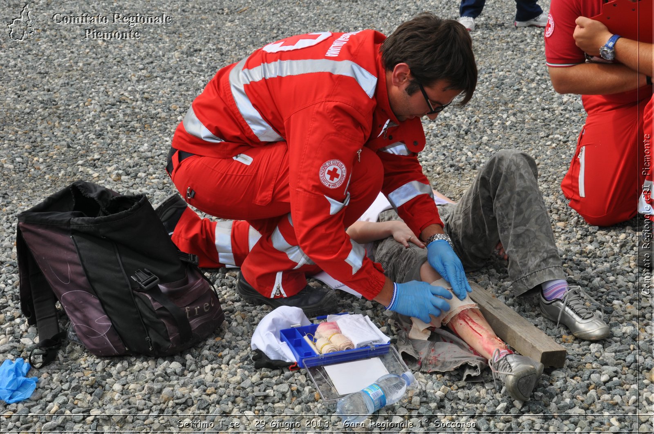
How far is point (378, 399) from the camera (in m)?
2.42
